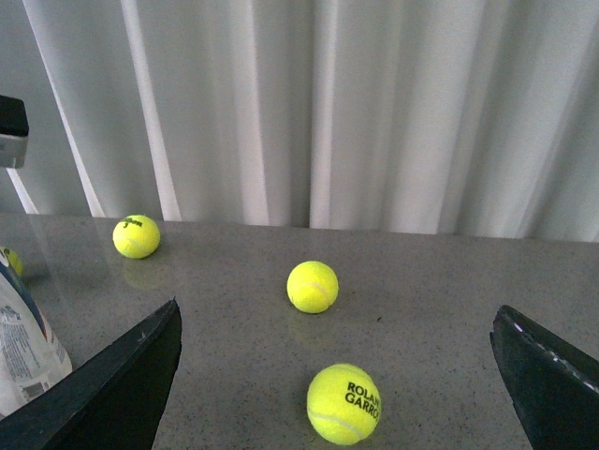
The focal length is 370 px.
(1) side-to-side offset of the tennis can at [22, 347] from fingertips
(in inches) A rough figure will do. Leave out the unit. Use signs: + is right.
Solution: -9
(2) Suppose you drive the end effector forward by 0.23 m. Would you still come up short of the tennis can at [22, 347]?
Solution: No
